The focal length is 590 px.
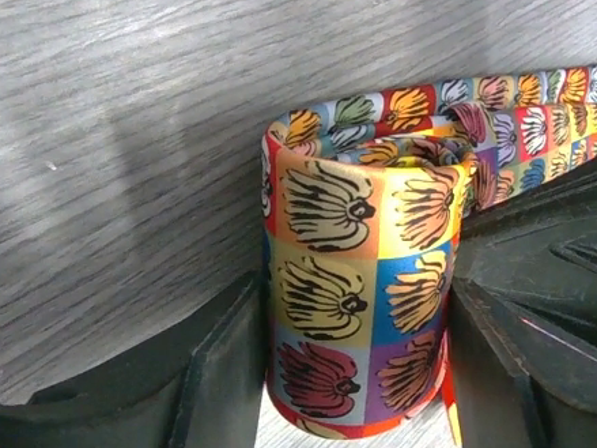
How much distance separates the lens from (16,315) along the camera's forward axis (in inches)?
4.78

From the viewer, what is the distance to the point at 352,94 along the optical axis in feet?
0.536

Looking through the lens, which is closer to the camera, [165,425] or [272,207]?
[165,425]

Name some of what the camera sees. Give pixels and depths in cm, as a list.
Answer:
- roll (361, 290): 11.5 cm

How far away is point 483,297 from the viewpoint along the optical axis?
11.6 centimetres

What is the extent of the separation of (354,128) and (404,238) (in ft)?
0.192

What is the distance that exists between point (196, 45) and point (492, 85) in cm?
11.2

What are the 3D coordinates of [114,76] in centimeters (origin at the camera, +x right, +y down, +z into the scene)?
(-3.6, -2.9, 12.1)

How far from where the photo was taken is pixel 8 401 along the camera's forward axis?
0.410 feet

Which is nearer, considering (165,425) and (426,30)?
(165,425)

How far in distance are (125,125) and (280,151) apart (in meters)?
0.035

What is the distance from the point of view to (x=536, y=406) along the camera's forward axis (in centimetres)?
6.8

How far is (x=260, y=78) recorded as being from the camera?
0.143 meters

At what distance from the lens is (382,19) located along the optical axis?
163 millimetres

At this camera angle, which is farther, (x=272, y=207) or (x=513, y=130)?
(x=513, y=130)

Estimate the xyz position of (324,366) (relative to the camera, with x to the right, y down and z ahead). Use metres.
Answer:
(0.006, 0.030, 0.123)

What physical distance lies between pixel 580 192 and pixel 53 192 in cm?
12.6

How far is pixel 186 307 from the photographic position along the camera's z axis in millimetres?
147
